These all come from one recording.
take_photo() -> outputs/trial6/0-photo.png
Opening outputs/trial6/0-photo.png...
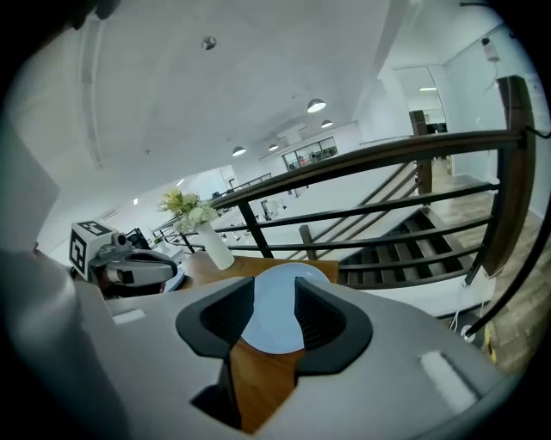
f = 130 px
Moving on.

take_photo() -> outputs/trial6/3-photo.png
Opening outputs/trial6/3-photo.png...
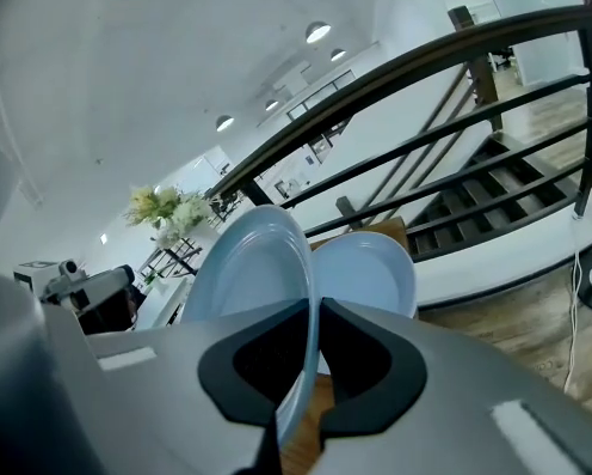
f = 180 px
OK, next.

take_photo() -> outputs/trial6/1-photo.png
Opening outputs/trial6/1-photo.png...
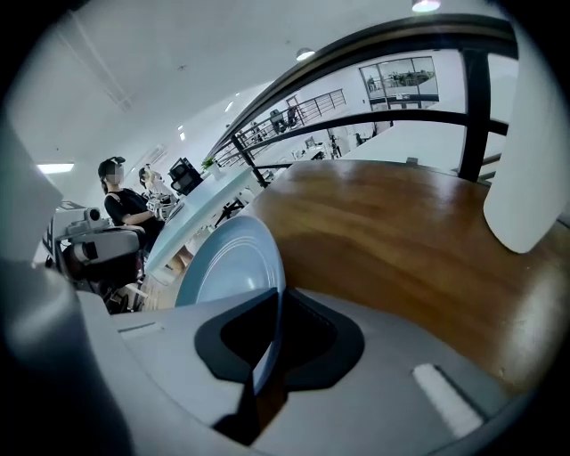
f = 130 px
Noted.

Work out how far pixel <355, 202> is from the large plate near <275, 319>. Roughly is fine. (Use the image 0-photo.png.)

Around 2.0 m, point to point.

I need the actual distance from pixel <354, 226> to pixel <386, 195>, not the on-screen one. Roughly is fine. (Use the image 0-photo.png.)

That's roughly 0.7 m.

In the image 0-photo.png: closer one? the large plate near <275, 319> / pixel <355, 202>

The large plate near <275, 319> is nearer.

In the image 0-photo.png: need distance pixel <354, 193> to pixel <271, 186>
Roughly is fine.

Estimated: 1.6 m.

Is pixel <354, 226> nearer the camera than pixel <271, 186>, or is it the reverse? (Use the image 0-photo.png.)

Pixel <271, 186> is nearer the lens.

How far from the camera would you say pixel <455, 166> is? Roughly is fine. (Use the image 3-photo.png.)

1.4 m, roughly.

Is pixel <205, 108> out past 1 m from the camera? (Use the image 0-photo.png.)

Yep.

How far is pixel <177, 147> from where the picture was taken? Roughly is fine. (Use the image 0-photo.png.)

About 3.4 m from the camera.

